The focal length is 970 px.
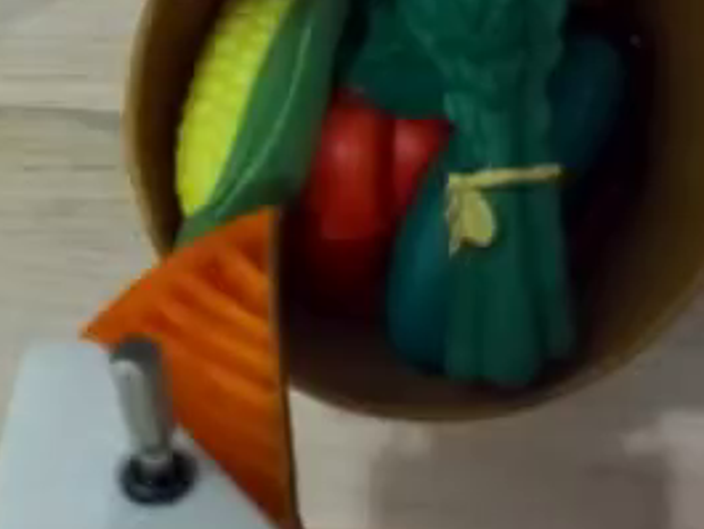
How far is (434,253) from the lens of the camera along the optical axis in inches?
9.27

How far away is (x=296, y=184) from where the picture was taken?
235 mm

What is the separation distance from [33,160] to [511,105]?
0.17 m

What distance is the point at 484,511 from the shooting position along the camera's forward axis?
319 millimetres

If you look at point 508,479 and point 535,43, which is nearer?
point 535,43

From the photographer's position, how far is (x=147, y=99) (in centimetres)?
22.7

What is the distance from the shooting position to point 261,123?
0.23 m

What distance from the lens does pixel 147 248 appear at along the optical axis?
0.32 meters

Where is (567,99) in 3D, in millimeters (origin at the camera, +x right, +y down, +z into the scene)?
(54, -41, 248)

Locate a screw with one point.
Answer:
[139,418]

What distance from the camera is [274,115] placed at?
229 mm

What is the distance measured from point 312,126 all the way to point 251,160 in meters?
0.02

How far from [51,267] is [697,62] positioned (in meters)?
0.21

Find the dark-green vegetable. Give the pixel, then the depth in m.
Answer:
(495, 152), 0.232 m

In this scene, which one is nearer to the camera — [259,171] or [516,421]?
[259,171]

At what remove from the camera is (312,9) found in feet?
0.77

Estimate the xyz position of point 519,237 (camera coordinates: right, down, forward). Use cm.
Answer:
(3.9, -0.6, 23.3)

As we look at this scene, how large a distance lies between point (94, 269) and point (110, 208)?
0.071 ft

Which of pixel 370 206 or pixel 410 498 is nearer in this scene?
pixel 370 206
